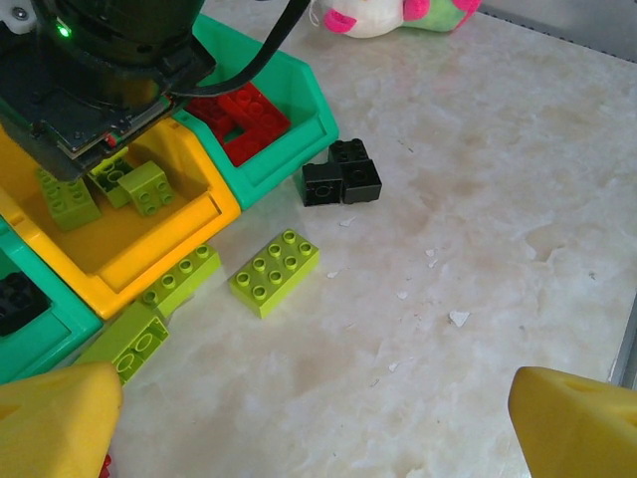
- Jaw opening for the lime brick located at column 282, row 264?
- About 3.6 cm.
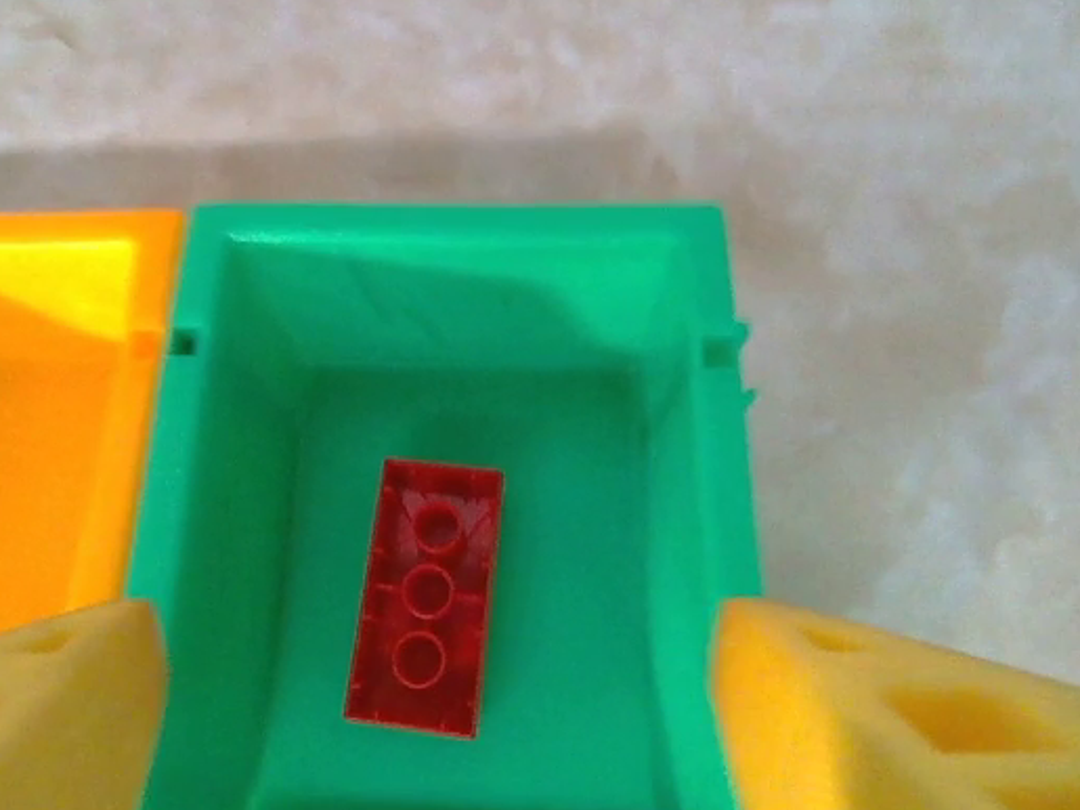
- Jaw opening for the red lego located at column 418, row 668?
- About 3.2 cm.
